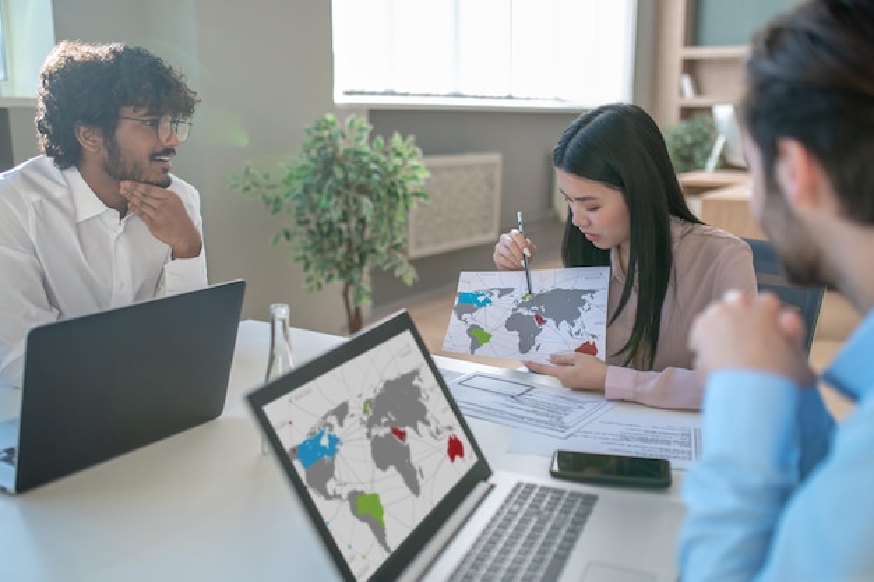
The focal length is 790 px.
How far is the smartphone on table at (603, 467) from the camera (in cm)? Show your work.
Edge pixels: (550, 465), (671, 475)
True span ≈ 16.5 cm
Span in the image = √((671 - 550)² + (475 - 465)²) = 121 px
Distance from the camera = focal length · true span / span in the image = 790 · 16.5 / 121 = 107.7 cm
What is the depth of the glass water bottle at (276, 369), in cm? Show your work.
Edge pixels: (280, 303), (267, 452)
True span ≈ 22.1 cm
Span in the image = √((280 - 267)² + (452 - 303)²) = 150 px
Distance from the camera = focal length · true span / span in the image = 790 · 22.1 / 150 = 116.4 cm
